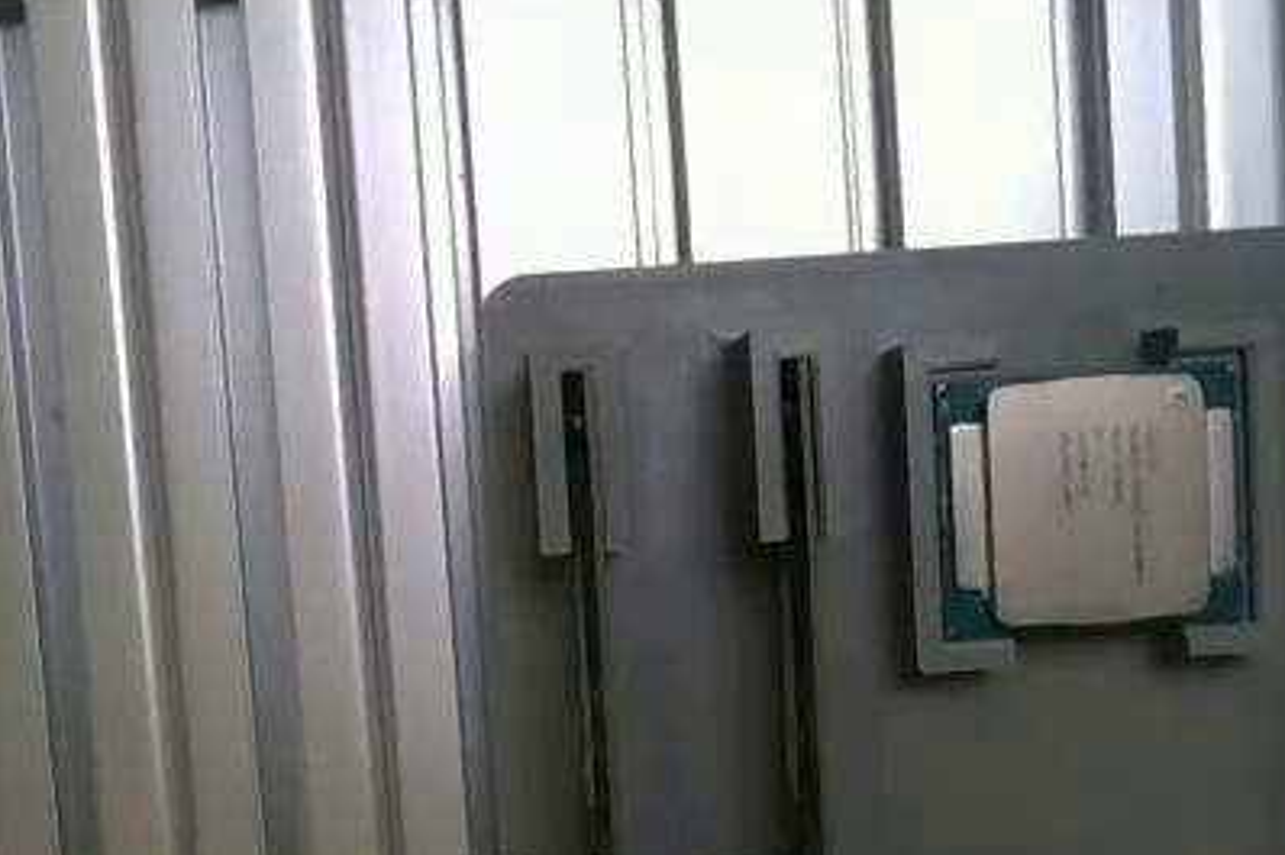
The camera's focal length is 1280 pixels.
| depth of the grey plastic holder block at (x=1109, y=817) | 234 millimetres |
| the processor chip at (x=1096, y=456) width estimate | 38 millimetres |
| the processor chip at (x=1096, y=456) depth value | 217 millimetres |
